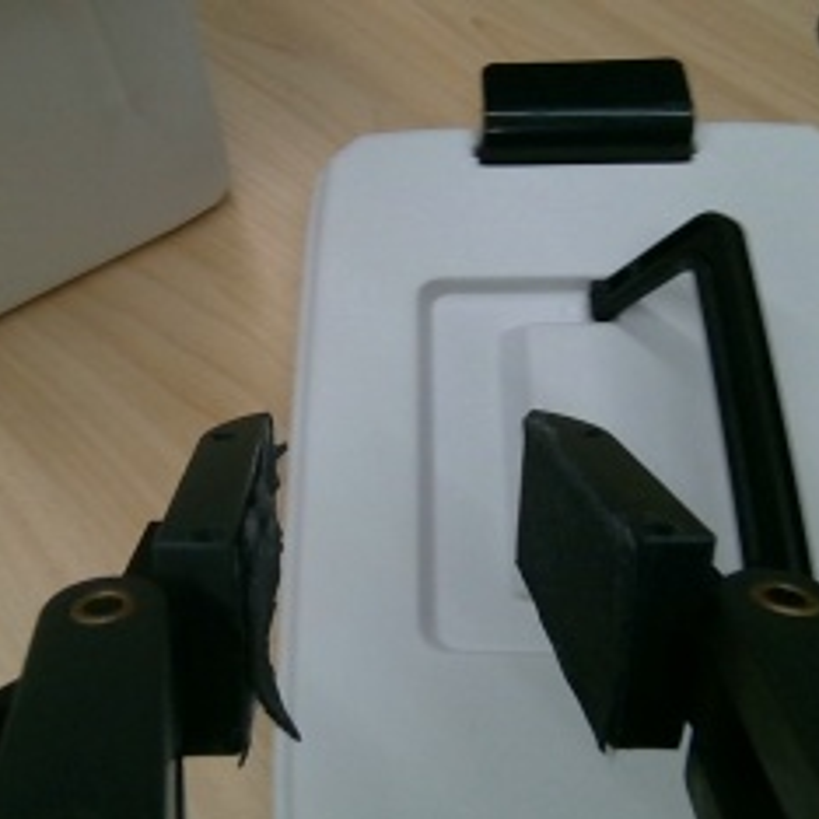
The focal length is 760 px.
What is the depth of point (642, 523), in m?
0.072
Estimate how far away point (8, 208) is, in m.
0.229
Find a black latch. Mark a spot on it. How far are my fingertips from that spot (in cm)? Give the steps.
Where the fingertips would meet: at (398, 463), depth ≈ 11.2 cm
Black latch: at (589, 106), depth ≈ 23.3 cm
Forward = object depth − fingertip depth = 23.3 − 11.2 = 12.1 cm
Right of the fingertips ≈ 6.9 cm
Down from the fingertips ≈ -10.3 cm
Total distance = √(forward² + right² + down²) = √(12.1² + 6.9² + (-10.3)²) = 17.3 cm
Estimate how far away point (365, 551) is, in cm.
20.4
